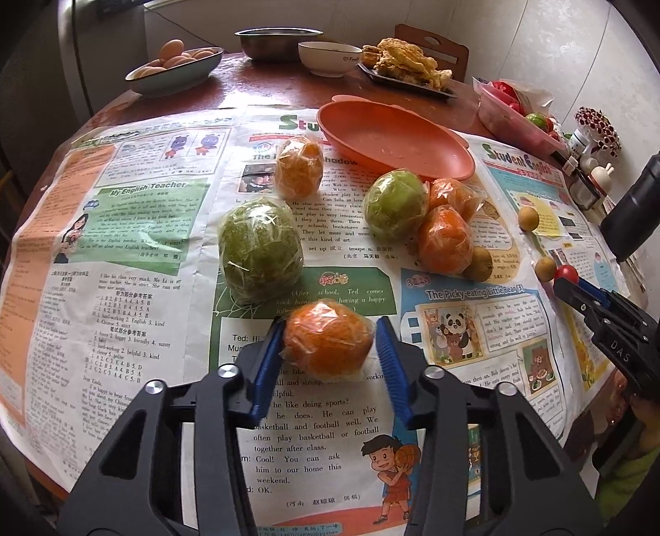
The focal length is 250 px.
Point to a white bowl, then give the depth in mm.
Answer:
(330, 58), 312 mm

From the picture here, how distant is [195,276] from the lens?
0.444 ft

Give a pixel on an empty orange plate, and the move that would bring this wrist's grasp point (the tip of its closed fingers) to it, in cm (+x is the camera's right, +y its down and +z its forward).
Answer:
(392, 138), offset (6.7, -16.9, 11.4)

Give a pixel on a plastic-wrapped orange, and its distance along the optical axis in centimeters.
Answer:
(328, 340), 9.5 centimeters

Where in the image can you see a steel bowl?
[276,41]

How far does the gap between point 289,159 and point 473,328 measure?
0.528 ft

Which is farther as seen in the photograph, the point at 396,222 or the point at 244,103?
the point at 244,103

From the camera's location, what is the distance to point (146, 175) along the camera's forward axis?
176 mm

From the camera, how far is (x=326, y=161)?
209 millimetres

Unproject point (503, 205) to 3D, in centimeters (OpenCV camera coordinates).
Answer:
(18.6, -6.4, 22.3)

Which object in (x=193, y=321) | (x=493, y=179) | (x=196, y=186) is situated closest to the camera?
(x=193, y=321)

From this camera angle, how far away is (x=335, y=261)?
0.156m

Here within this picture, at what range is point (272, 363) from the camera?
90 millimetres

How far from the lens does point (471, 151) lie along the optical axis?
272mm

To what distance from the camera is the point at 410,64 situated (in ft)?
1.200

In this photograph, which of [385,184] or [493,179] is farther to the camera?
[493,179]

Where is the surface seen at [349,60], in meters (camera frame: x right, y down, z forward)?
(0.032, -0.337, 0.320)

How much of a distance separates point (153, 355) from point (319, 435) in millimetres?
97

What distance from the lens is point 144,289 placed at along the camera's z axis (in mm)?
125

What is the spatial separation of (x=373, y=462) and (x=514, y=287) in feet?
0.543

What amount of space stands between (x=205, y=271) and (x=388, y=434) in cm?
13.6
